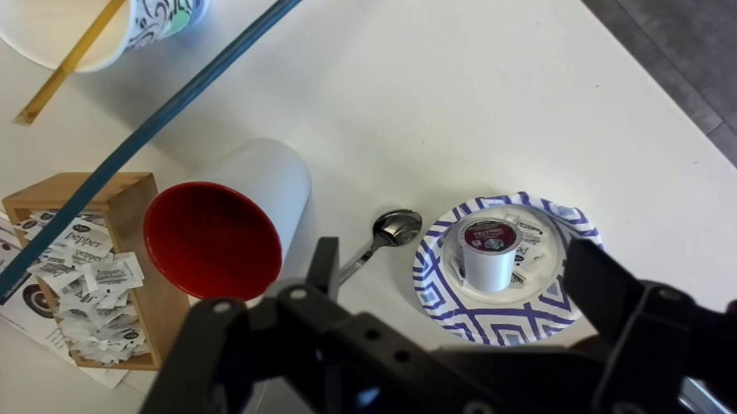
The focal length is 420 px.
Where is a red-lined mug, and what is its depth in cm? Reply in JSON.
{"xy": [213, 241], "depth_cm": 30.4}
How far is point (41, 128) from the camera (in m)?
0.364
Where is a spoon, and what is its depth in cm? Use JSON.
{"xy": [397, 227], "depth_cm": 35.9}
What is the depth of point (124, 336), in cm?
36.6
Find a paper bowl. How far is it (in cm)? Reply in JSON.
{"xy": [501, 329], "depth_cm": 38.2}
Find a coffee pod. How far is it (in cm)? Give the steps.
Pixel: (489, 270)
Endpoints: (473, 288), (493, 216)
Size in the image = sqrt((493 - 473)**2 + (288 - 216)**2) = 75 px
True size ~ 6.2 cm
Distance = focal length * true size / size in the image = 420 * 6.2 / 75 = 34.7 cm
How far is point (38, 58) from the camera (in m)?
0.216
